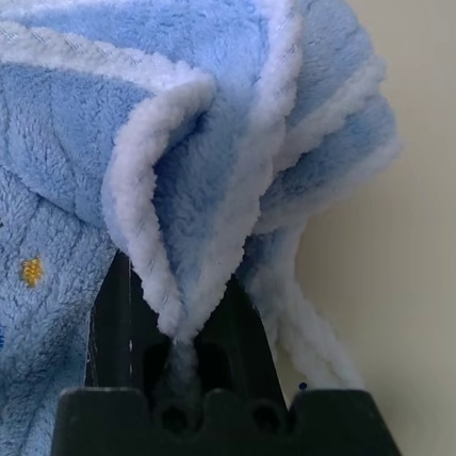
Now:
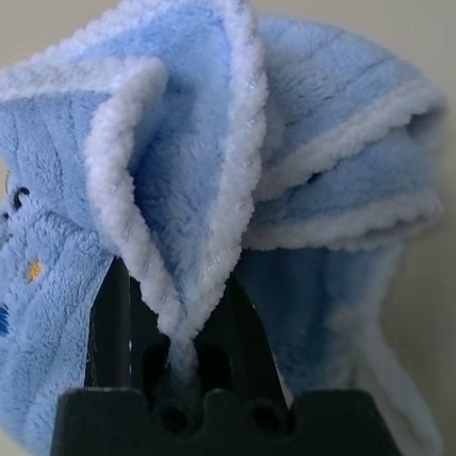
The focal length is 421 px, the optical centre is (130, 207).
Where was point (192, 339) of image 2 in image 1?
moved
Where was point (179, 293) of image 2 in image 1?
moved
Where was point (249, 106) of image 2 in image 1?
moved
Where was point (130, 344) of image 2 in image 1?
on the gripper
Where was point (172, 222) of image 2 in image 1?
moved
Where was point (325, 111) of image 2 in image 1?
moved
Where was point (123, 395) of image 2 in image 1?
on the gripper
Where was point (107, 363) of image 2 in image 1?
on the gripper
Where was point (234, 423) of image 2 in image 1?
on the gripper
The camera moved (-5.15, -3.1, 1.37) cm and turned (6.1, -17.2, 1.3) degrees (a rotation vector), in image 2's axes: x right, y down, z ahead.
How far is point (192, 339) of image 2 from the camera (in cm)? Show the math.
Same point in image 1: it moved, so can't triangulate
Estimated depth ≈ 8.3 cm
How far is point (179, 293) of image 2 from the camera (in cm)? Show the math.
Same point in image 1: it moved, so can't triangulate
Estimated depth ≈ 8.7 cm
